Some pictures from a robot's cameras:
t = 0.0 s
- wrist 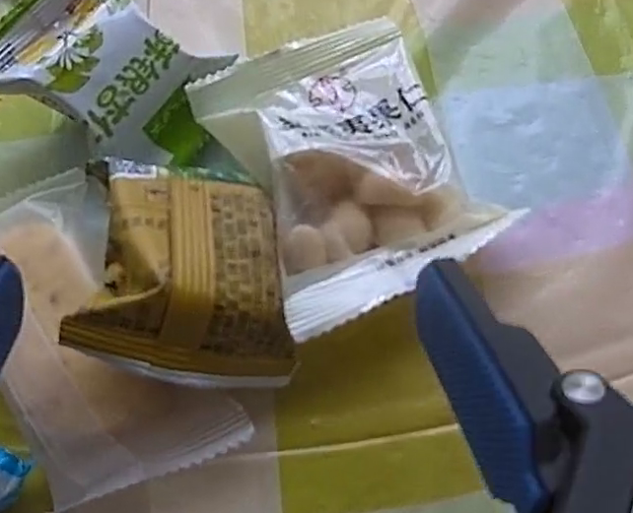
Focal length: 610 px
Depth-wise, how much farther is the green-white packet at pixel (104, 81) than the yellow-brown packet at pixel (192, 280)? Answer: 24 millimeters behind.
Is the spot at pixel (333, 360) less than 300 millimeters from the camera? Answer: Yes.
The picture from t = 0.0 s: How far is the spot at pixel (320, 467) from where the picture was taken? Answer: About 140 millimeters from the camera.
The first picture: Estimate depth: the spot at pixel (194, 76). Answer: About 155 millimeters.
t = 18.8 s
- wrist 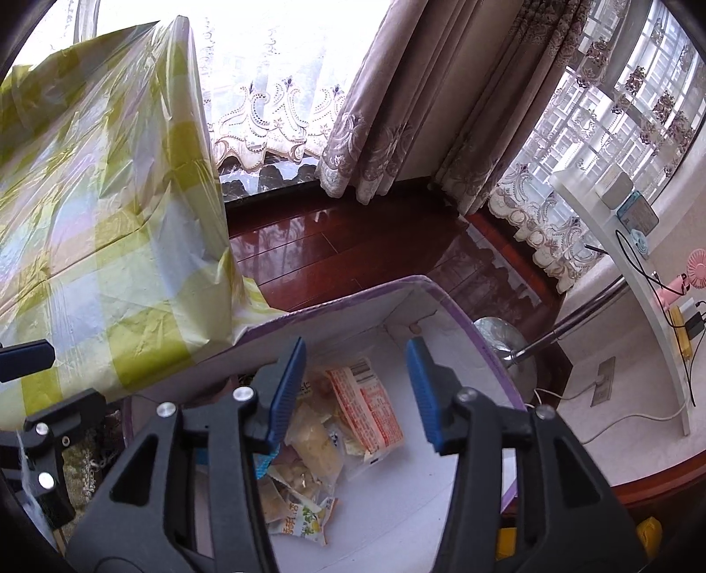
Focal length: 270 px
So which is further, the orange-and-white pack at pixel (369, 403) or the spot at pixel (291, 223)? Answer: The spot at pixel (291, 223).
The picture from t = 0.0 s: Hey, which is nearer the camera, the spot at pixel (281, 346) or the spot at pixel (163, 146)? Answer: The spot at pixel (281, 346) is in front.
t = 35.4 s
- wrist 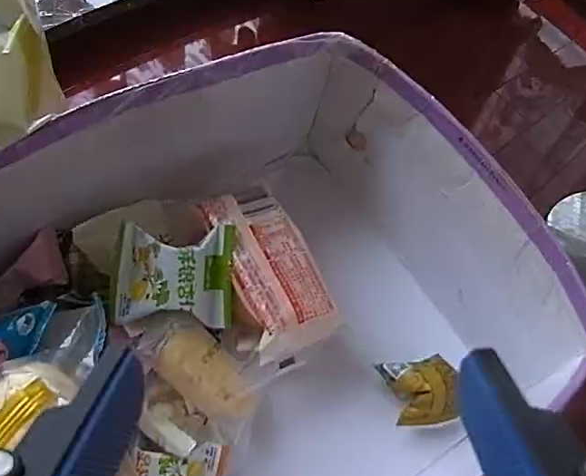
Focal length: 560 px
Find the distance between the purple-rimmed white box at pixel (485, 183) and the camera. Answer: 295 millimeters.
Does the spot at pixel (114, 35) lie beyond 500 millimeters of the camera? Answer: Yes.
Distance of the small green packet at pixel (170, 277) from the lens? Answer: 295 millimeters or so.
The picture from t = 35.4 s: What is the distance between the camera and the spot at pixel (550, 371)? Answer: Approximately 286 millimeters.
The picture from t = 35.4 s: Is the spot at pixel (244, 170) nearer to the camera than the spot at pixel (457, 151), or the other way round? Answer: The spot at pixel (457, 151) is closer to the camera.
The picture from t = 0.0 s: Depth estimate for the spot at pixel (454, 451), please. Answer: It's roughly 142 millimeters from the lens.
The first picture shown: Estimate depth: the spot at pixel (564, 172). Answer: It's about 165 millimeters away.
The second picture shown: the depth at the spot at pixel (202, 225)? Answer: It's roughly 164 millimeters from the lens.
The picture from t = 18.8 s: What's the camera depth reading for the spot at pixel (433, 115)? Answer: Approximately 1029 millimeters.
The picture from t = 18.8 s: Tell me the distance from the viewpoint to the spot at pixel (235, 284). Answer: Depth: 195 millimeters.
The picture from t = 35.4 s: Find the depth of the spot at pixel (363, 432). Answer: 318 millimeters from the camera.
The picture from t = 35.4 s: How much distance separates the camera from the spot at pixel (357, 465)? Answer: The spot at pixel (357, 465) sits about 308 millimeters away.
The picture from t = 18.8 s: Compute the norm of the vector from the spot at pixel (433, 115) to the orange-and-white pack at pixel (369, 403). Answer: Approximately 1192 millimeters.
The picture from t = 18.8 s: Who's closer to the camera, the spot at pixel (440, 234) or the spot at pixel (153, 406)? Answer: It looks like the spot at pixel (153, 406) is nearer.
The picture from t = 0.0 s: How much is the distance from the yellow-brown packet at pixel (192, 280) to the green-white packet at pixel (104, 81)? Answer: Around 61 millimeters.
